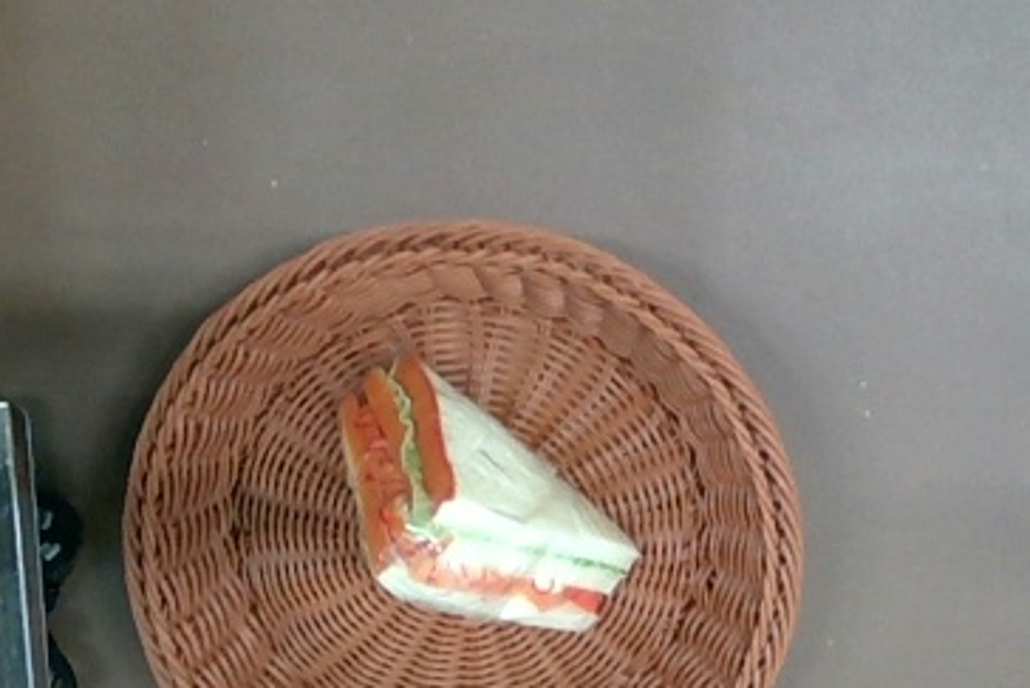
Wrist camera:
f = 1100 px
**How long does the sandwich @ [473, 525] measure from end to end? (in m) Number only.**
0.143

